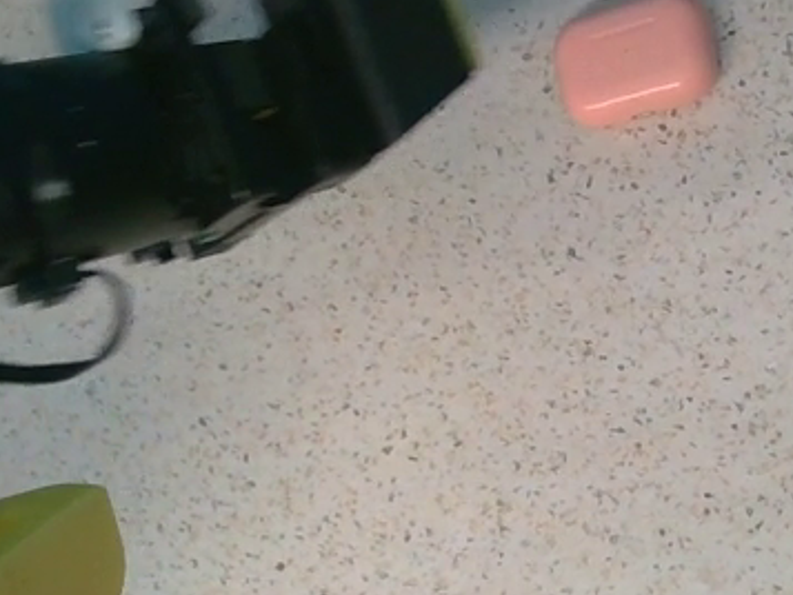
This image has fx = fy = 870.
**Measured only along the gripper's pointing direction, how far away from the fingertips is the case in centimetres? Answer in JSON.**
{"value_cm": 24.1}

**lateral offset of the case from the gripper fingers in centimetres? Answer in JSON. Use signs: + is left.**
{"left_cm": -4.7}

